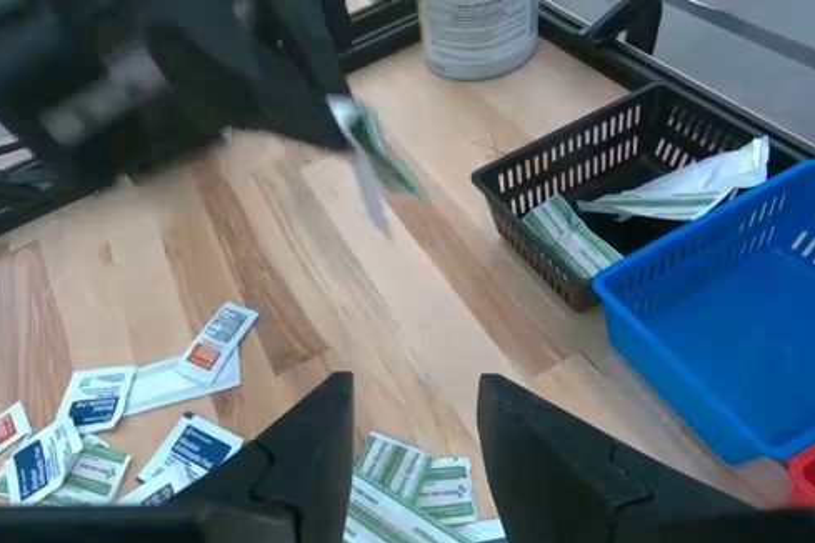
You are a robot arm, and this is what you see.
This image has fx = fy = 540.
**If the white packet at (x=7, y=427) and the green-striped packet at (x=444, y=498) swapped places, would the white packet at (x=7, y=427) end up farther right in the picture?**
yes

**Which side of the black bin at (x=655, y=132) do I nudge, left or right, so it ends up closer to the middle of the image?**
right

**Sorting the image centre and the black bin at (x=655, y=132) by x descending, which comes first, the object or the centre?**
the object

**If the white packet at (x=7, y=427) tows the green-striped packet at (x=444, y=498) behind it, which way is the pair heading in the image, left or right?**
left

